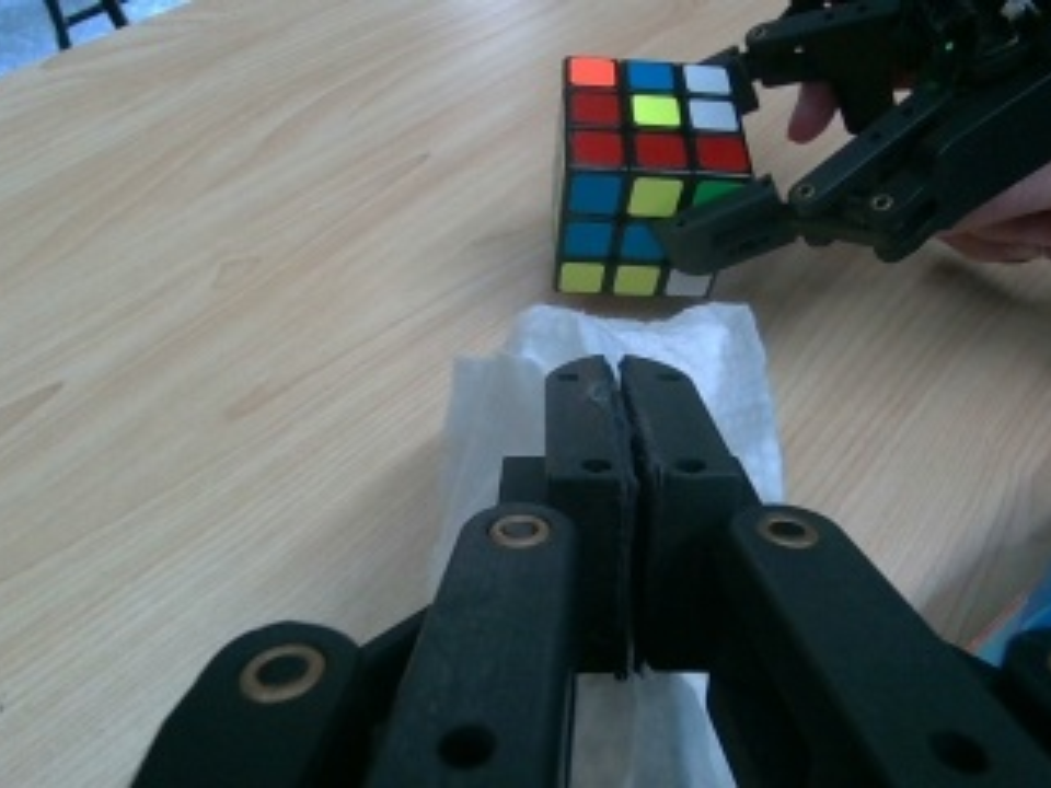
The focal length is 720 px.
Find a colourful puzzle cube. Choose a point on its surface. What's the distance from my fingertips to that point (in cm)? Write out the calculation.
Where the fingertips would meet: at (605, 442), depth ≈ 11.4 cm
Colourful puzzle cube: at (655, 146), depth ≈ 21.2 cm
Ahead = object depth - fingertip depth = 21.2 - 11.4 = 9.8 cm
Right of the fingertips ≈ 2.3 cm
Down from the fingertips ≈ -8.2 cm
Total distance = √(ahead² + right² + down²) = √(9.8² + 2.3² + (-8.2)²) = 13.0 cm
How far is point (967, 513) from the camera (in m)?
0.237
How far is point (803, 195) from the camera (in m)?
0.202
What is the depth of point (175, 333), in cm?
26.6
